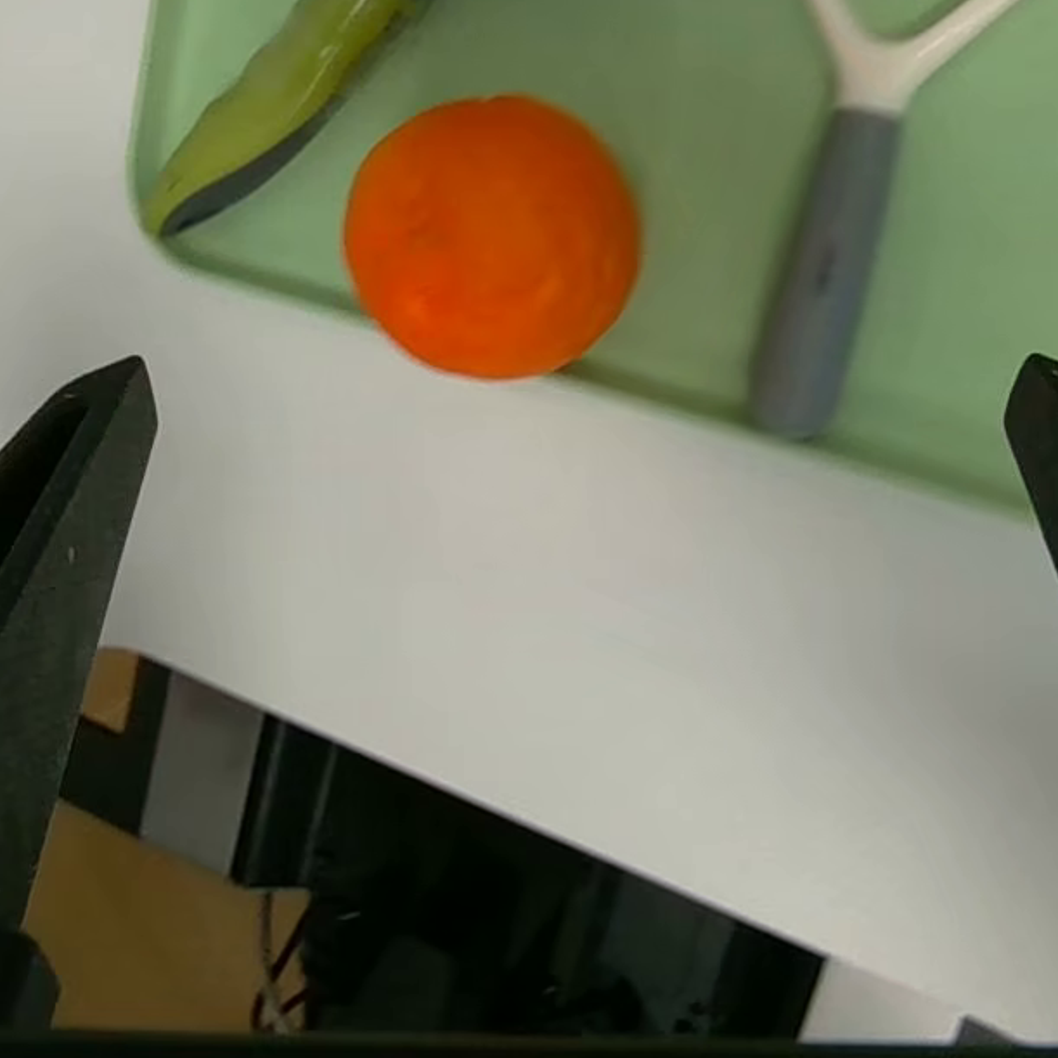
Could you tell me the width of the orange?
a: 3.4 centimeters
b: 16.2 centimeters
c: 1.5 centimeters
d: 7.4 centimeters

d

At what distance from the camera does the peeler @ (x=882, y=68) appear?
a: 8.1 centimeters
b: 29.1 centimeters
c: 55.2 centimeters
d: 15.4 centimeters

b

